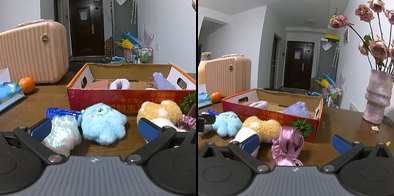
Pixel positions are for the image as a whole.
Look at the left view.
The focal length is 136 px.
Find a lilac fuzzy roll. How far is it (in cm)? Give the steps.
Position in the image: (120, 83)
Opposite edges: (110, 84), (130, 84)
Apparent size = 130 - 110 = 20 px
Actual size ~ 5.1 cm
Distance = focal length * actual size / apparent size = 136 * 5.1 / 20 = 34.7 cm
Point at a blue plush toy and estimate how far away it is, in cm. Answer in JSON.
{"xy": [103, 128], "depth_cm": 22.4}
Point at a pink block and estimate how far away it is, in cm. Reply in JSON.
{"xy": [98, 84], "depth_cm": 38.1}
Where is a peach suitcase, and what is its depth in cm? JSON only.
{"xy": [31, 51], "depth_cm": 44.8}
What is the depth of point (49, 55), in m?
0.454
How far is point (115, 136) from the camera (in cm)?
22.5
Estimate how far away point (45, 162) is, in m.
0.057
